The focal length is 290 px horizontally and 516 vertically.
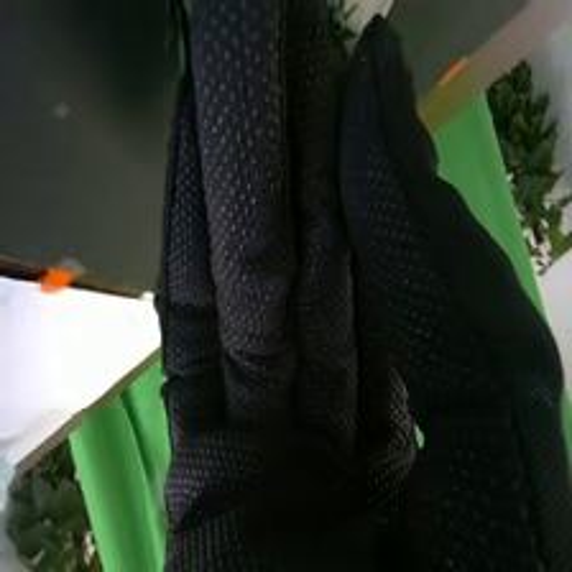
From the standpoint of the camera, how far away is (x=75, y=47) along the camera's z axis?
67mm

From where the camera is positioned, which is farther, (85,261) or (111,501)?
(111,501)

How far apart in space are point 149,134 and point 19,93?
1.38 inches

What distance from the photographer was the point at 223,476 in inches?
2.98

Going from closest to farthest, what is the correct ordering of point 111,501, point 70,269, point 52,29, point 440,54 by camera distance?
point 52,29
point 70,269
point 440,54
point 111,501

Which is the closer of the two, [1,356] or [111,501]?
[1,356]

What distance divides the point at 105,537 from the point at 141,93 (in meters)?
1.267

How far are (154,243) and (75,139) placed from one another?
0.070m

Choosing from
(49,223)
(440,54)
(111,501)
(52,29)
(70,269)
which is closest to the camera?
(52,29)

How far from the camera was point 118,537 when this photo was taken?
1057 mm

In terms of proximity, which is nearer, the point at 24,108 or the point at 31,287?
the point at 24,108

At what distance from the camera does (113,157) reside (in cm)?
9.6

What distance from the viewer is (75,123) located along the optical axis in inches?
3.16

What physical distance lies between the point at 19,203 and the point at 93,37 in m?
0.045

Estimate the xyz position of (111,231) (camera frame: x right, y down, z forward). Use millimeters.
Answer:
(-76, -13, 123)

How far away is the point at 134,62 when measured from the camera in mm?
78

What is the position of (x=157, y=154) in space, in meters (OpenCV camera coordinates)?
(-0.049, -0.027, 0.108)

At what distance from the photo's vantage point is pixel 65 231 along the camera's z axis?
0.348ft

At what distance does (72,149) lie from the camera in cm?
8.5

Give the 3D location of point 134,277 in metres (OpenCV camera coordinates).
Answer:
(-0.088, -0.002, 0.164)

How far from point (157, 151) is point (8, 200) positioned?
0.139 ft

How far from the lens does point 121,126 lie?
0.294ft

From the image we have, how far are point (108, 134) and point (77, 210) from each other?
0.089ft
